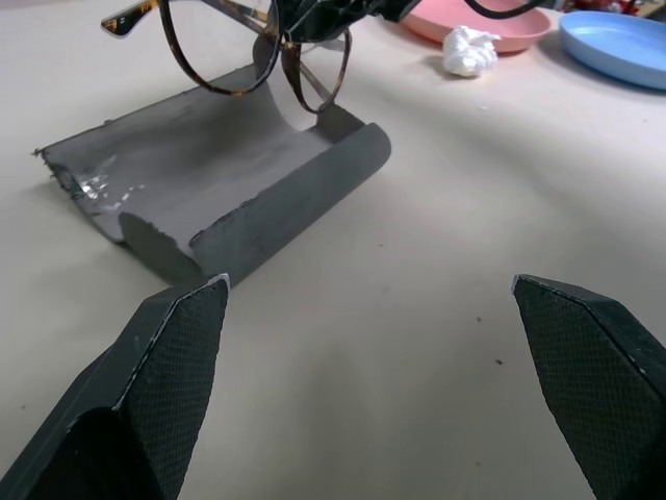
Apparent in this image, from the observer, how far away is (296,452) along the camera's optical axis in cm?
14.4

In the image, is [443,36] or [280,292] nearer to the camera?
[280,292]

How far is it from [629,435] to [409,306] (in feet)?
0.44

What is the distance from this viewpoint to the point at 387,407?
159 mm

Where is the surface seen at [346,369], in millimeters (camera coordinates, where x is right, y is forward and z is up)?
(6, 170, -49)

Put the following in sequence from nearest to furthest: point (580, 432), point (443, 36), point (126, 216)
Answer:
point (580, 432) → point (126, 216) → point (443, 36)

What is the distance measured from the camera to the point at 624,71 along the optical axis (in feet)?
1.39

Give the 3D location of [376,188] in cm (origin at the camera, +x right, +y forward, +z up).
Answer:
(2.8, 26.1, 4.1)

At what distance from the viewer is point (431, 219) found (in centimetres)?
24.4

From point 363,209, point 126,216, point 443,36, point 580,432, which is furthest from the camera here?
point 443,36

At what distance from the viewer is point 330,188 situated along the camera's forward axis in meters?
0.23

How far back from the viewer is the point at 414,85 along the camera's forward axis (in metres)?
0.38

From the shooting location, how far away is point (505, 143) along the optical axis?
0.32 m

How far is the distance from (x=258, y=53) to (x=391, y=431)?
0.16 m

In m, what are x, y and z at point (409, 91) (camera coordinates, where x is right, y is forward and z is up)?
(0.070, 0.366, 0.145)

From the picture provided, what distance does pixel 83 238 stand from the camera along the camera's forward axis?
207mm

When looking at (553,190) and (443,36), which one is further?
(443,36)

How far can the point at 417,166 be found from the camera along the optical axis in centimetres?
28.1

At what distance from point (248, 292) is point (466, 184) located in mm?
163

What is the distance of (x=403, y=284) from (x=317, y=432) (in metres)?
0.09

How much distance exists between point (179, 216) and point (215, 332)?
0.15 metres

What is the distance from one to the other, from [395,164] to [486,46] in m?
0.21
